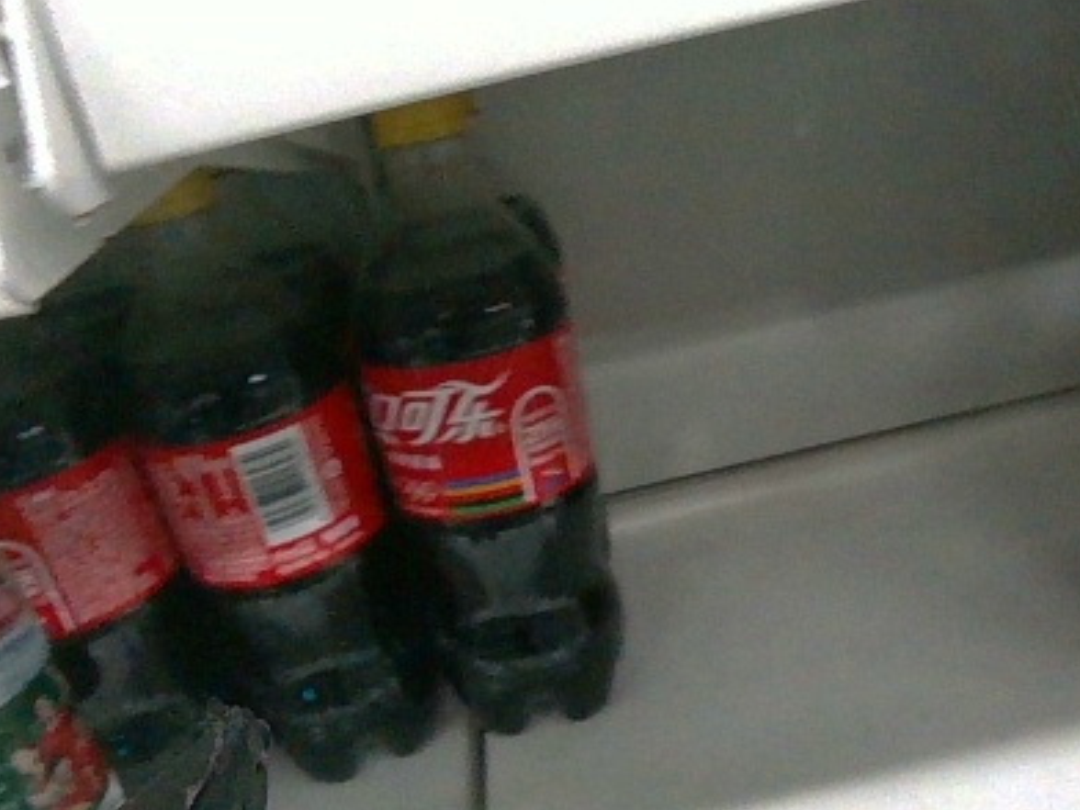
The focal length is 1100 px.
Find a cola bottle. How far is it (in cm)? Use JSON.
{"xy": [464, 323], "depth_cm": 36.6}
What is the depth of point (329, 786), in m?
0.446
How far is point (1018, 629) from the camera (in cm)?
44.0
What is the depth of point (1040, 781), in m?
0.368
